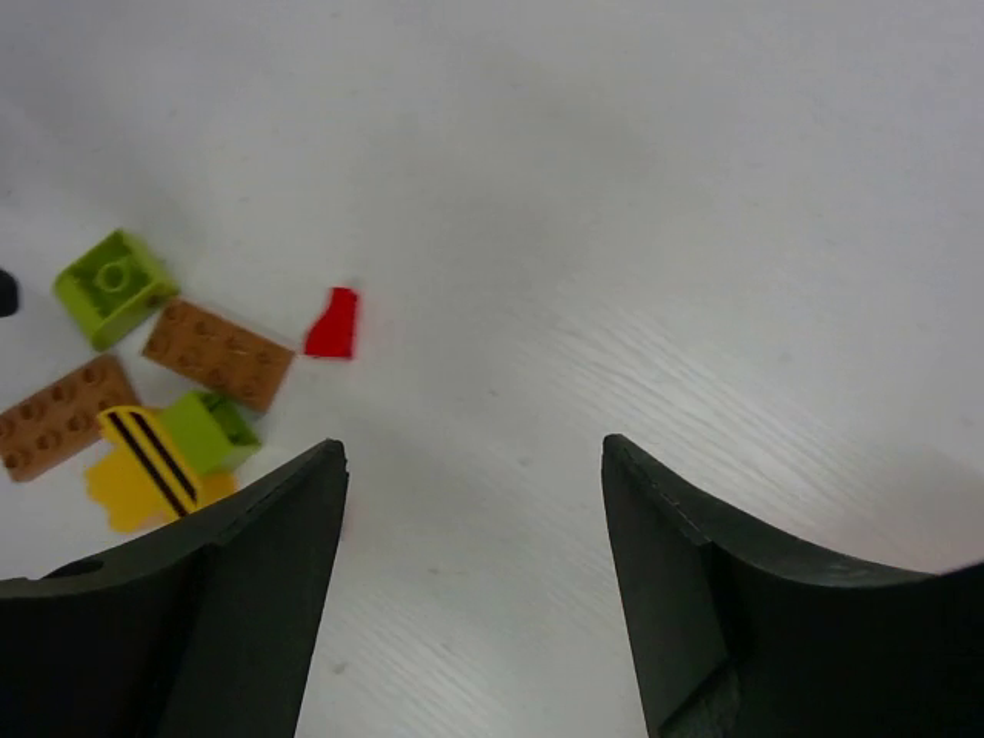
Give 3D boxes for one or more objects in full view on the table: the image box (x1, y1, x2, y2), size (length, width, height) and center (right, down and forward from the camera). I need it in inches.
- green toy block: [54, 231, 178, 351]; [1.8, 1.5, 0.9]; [-6.6, -1.5, 10.9] in

